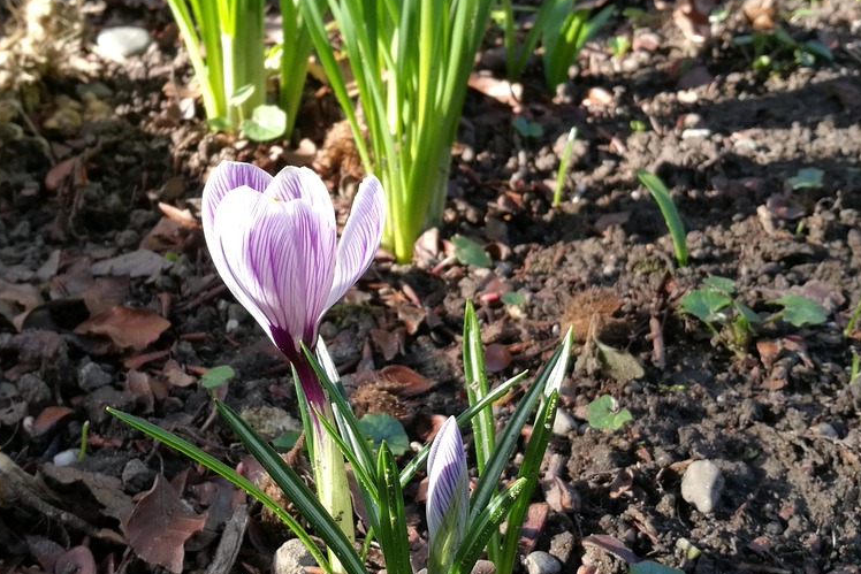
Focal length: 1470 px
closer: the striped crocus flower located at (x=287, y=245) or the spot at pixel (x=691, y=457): striped crocus flower located at (x=287, y=245)
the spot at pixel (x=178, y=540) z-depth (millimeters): 459
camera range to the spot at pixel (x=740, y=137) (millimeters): 677
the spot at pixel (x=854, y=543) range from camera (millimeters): 461
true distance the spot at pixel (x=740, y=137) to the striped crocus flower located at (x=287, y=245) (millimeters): 375
